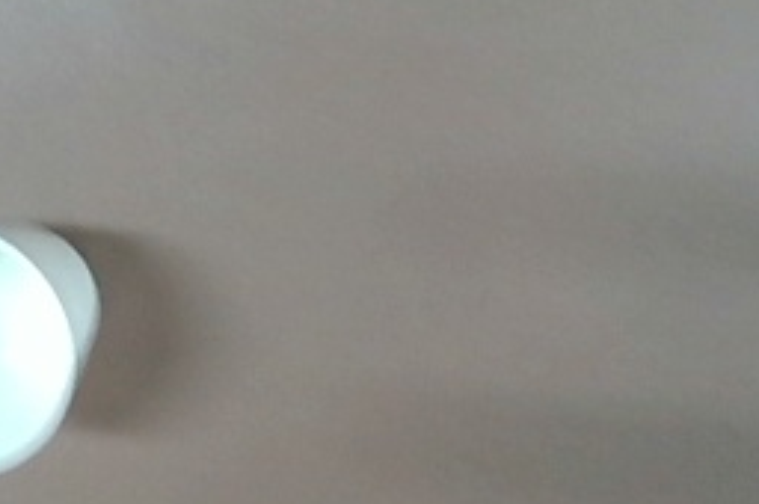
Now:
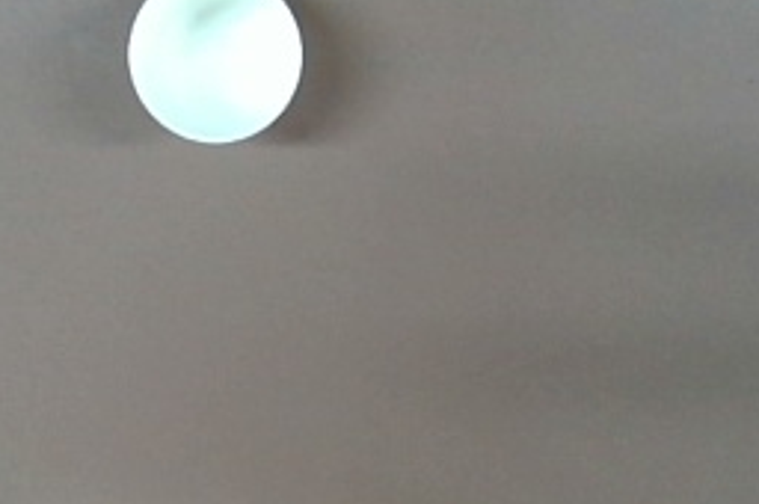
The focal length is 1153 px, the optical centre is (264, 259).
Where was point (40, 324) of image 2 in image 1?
out of view
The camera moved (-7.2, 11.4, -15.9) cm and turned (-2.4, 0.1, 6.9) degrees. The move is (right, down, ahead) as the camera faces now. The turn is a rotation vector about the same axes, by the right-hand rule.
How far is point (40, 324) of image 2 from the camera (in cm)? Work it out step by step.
Same point in image 1: out of view, so can't triangulate
Depth by eye ≈ 62.6 cm
